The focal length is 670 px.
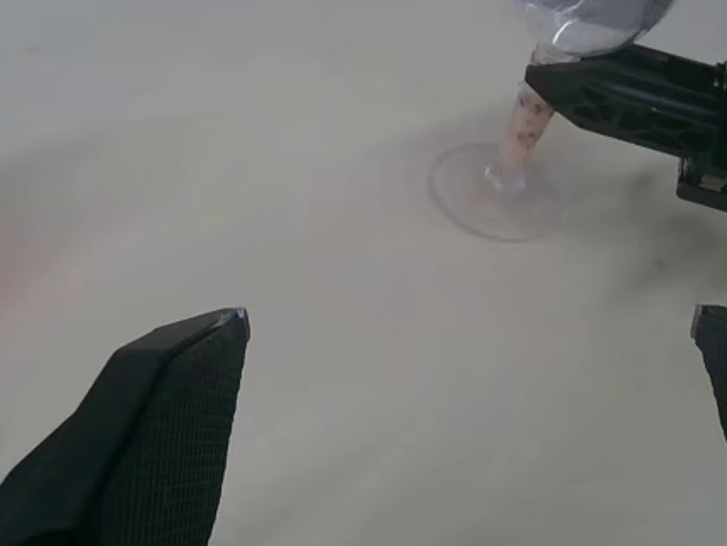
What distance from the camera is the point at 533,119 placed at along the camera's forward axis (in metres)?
0.283

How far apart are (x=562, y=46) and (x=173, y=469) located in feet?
0.694

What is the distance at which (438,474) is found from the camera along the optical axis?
20.9cm

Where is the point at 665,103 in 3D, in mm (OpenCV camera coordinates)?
(111, -63, 237)

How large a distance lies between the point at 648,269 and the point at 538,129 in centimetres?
7.9

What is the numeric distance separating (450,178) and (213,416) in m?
0.242

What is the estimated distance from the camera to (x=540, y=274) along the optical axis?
0.276m

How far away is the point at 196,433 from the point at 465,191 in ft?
0.798

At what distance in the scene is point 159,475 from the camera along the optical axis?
71mm

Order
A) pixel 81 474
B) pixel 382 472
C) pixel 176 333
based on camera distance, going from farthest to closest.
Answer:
1. pixel 382 472
2. pixel 176 333
3. pixel 81 474

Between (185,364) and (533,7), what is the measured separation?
200mm

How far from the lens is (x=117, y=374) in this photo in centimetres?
7.6

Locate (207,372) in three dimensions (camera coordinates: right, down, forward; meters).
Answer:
(-0.020, 0.013, 0.087)

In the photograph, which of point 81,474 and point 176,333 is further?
point 176,333

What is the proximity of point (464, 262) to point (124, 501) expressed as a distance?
22.3cm

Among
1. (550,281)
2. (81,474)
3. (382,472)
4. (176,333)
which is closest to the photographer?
(81,474)

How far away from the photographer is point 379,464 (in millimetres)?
210

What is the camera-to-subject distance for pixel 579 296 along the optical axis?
0.885ft

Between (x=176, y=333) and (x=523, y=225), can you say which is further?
(x=523, y=225)

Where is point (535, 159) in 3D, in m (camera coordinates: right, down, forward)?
(0.087, -0.057, 0.331)

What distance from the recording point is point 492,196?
12.13 inches

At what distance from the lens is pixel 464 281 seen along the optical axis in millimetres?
270

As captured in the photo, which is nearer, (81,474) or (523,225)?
(81,474)
